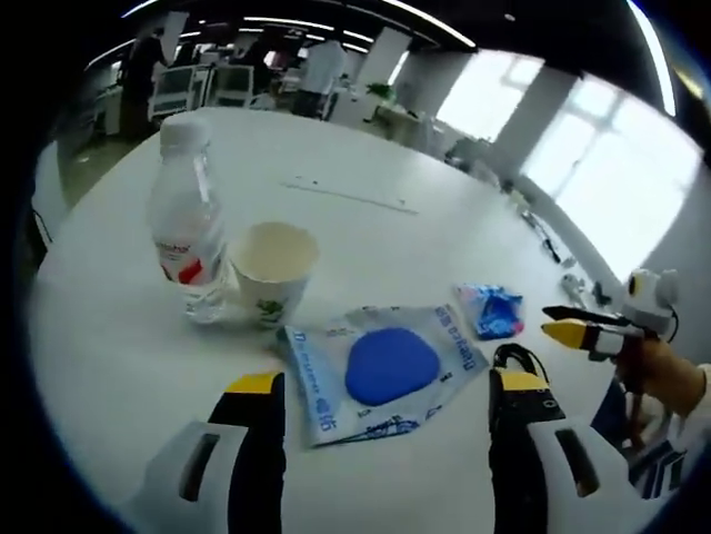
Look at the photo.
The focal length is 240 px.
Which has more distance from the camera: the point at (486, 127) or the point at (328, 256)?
point at (486, 127)
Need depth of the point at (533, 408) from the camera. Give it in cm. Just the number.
5.9
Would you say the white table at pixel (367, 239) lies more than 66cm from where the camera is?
Nope
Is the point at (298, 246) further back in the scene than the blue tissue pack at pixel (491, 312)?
Nope
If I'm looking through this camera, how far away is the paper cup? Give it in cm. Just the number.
18.2
